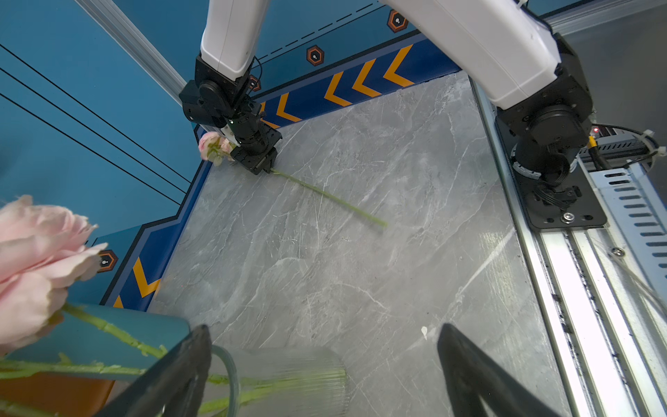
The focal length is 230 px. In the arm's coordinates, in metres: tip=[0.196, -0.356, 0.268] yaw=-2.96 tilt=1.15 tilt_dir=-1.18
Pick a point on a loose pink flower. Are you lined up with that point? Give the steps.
Loose pink flower: at (324, 194)
Spot straight below the gripper: (412, 371)
Error right in the picture ~ -0.109 m
Error up in the picture ~ 0.283 m
Picture right, in the arm's axes = (cos(yaw), sin(yaw)) = (cos(-2.96), sin(-2.96)) = (-0.984, -0.181)
Picture up, in the arm's axes = (-sin(yaw), cos(yaw)) = (0.181, -0.984)
Move = error right * picture right + error up * picture up = -0.109 * (-0.984, -0.181) + 0.283 * (0.181, -0.984) = (0.158, -0.259) m
Goal = tip + move = (0.196, -0.356) + (0.158, -0.259) = (0.354, -0.615) m
Distance to move = sqrt(0.158**2 + (-0.259)**2) = 0.303 m
Lined up (within 0.02 m)? 0.303 >= 0.02, so no
